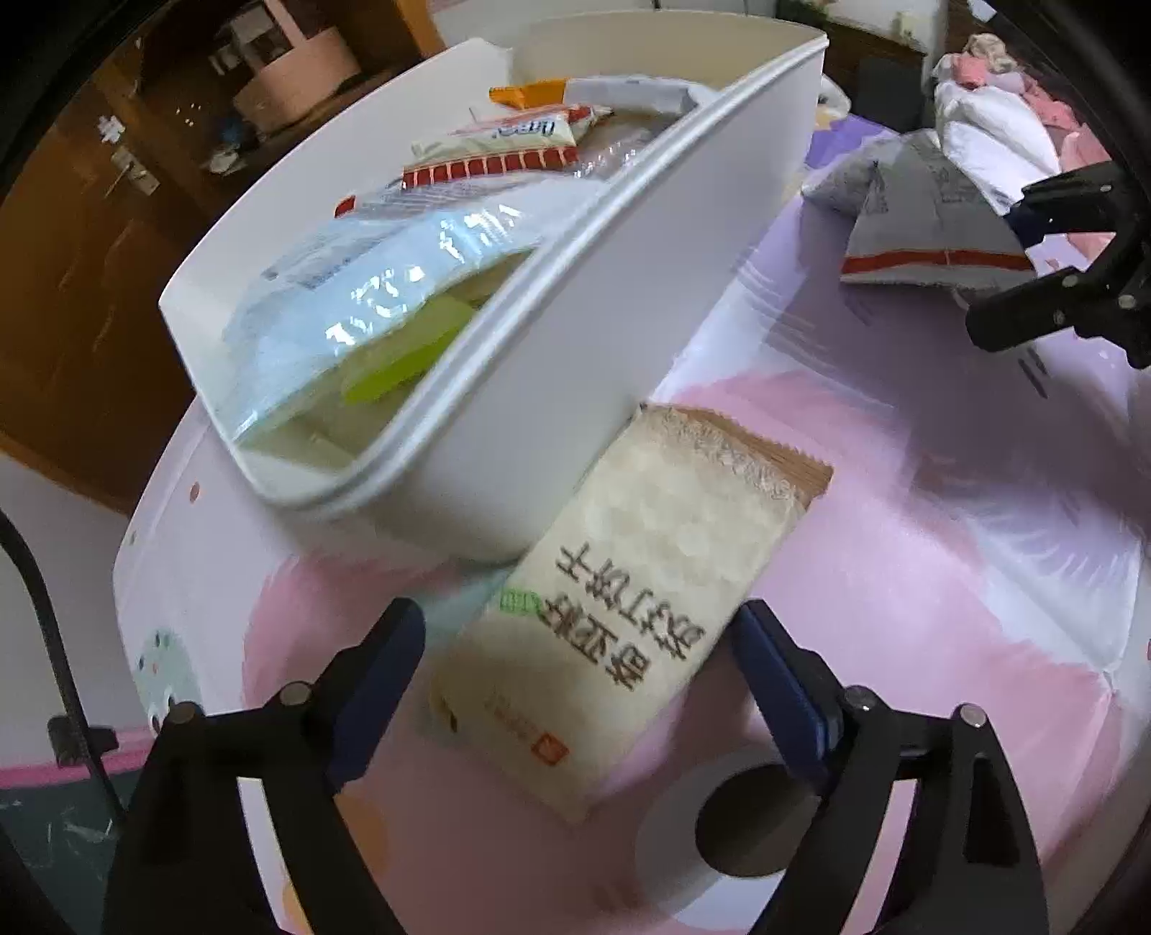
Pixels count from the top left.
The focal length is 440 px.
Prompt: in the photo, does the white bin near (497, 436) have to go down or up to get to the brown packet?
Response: down

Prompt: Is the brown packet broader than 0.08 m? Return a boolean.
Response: false

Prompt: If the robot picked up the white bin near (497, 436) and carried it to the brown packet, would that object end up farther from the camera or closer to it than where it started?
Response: farther

